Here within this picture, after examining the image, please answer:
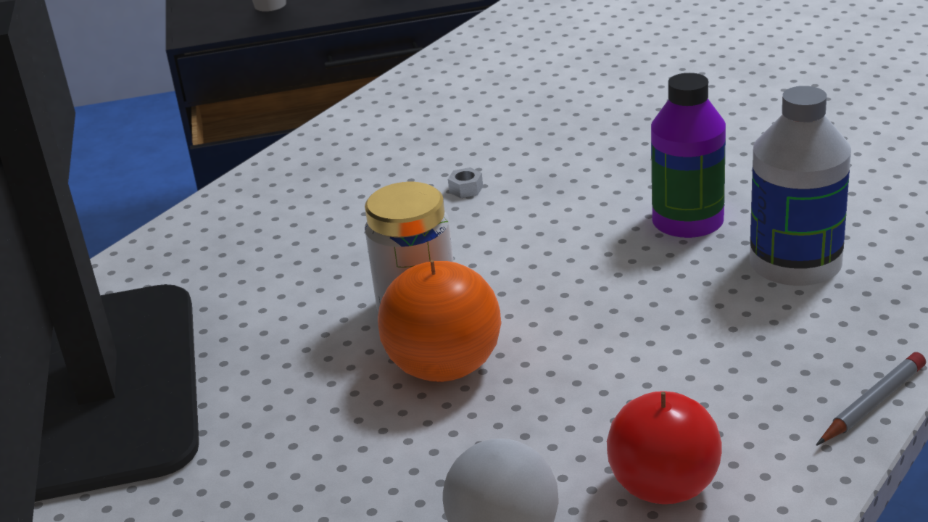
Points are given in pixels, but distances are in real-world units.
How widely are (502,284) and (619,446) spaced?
10.15 inches

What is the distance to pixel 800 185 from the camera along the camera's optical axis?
0.934m

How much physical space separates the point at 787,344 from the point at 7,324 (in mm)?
508

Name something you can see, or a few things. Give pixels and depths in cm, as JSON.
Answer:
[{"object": "bottle", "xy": [800, 193], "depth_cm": 93.7}]

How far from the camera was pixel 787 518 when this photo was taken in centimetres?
78.3

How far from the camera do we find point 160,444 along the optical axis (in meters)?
0.876

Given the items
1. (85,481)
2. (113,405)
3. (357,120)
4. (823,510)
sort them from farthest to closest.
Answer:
(357,120) > (113,405) > (85,481) > (823,510)

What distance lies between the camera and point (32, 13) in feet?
3.410

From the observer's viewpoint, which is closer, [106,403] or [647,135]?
[106,403]

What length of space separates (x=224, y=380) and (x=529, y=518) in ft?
0.964

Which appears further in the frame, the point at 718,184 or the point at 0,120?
the point at 718,184

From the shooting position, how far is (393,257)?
0.939m

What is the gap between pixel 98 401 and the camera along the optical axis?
0.921 meters

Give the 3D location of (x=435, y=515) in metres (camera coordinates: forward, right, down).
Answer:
(0.812, -0.017, 0.154)

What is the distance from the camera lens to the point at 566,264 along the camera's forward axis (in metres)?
1.030

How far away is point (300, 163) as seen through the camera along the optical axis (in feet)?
3.958

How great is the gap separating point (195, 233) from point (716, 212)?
42.8 centimetres

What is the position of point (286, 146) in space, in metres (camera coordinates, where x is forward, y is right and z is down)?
(1.237, -0.164, -0.106)
